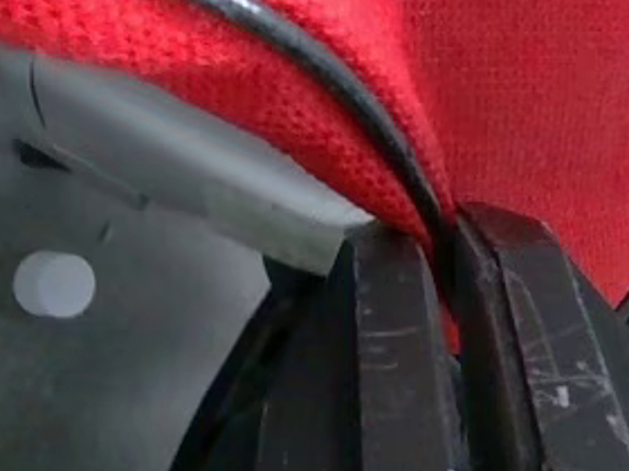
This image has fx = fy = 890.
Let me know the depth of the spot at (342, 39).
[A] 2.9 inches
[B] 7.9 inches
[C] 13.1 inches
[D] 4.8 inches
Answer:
[A] 2.9 inches
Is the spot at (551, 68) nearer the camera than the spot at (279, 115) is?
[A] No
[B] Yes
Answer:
[A] No
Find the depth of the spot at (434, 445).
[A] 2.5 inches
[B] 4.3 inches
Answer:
[A] 2.5 inches
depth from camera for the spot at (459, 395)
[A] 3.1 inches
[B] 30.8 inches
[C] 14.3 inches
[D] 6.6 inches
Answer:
[A] 3.1 inches
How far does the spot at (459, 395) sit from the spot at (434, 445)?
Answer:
0.6 inches
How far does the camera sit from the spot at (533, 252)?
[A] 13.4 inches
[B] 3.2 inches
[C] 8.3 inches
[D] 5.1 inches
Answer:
[B] 3.2 inches
